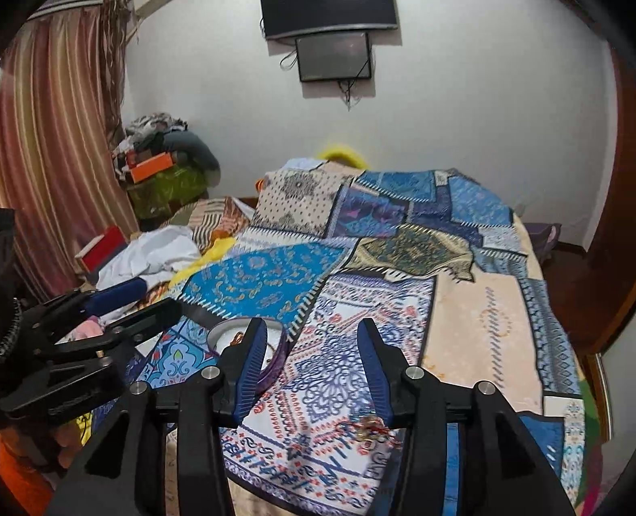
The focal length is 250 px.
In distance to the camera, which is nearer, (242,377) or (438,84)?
(242,377)

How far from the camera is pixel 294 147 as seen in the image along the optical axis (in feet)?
4.756

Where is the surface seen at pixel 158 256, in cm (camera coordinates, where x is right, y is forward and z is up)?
(-56.2, 75.5, 0.9)

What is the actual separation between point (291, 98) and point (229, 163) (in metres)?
0.650

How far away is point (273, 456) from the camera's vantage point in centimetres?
15.3

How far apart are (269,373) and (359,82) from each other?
1.425m

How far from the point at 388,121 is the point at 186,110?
1388mm

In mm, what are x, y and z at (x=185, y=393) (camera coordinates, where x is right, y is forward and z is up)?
(-41, 62, -43)

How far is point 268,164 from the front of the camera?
1555 mm

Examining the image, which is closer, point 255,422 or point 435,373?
point 255,422

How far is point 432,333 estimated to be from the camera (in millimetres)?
253

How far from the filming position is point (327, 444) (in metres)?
0.165

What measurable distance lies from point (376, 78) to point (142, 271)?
1415 millimetres

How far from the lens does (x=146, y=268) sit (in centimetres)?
66.0

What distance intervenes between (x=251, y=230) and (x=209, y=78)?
1.372 metres

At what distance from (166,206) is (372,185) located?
128.5 centimetres

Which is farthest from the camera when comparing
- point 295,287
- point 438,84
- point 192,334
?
point 438,84

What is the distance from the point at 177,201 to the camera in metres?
1.148

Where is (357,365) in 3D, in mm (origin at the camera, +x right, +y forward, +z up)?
(39, 227, -105)

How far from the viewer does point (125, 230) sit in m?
1.413

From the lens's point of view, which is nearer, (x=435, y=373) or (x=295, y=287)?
(x=435, y=373)

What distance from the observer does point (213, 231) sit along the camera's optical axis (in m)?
0.952

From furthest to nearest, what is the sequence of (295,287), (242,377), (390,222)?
(390,222), (295,287), (242,377)
